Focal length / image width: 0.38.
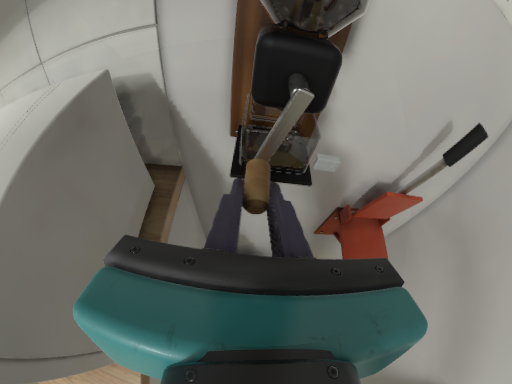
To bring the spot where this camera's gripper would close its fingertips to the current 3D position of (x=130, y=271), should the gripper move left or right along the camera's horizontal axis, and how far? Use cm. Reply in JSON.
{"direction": "left", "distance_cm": 4.6}

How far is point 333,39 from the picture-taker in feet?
0.586

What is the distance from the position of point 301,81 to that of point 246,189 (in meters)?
0.103

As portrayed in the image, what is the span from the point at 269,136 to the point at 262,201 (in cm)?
5.6

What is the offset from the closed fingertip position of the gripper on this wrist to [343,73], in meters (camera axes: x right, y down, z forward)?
(0.128, -0.172, 0.023)

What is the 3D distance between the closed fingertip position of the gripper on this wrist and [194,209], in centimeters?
42.2

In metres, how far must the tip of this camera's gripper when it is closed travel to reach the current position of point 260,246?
0.713

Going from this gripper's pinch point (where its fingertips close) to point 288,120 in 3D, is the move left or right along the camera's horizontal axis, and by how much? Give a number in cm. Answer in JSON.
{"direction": "right", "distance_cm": 2.7}

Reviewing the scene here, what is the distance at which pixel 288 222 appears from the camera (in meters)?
0.128

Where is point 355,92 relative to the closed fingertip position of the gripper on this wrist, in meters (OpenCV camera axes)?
(0.157, -0.155, 0.046)

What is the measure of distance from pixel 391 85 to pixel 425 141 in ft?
0.589

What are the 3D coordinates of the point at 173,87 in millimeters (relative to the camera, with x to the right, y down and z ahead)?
(-132, -167, 265)

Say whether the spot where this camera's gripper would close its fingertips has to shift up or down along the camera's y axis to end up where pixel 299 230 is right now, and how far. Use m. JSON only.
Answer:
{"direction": "down", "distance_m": 0.025}

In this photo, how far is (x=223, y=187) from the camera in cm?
49.4

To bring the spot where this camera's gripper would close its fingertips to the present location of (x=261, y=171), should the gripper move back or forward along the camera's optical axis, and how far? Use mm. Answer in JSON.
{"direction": "back", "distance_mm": 28}

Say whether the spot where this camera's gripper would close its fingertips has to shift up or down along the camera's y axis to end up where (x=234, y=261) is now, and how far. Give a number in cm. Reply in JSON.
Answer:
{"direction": "down", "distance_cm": 2.8}

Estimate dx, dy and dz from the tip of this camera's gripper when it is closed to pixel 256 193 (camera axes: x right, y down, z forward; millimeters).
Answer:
(1, 2, -42)

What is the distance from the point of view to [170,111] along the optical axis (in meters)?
0.304

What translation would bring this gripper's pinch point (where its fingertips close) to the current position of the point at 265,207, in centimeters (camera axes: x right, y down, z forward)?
(0.9, 1.4, -4.0)

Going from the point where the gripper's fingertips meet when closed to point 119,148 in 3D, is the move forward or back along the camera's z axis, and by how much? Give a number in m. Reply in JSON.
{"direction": "forward", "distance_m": 0.021}
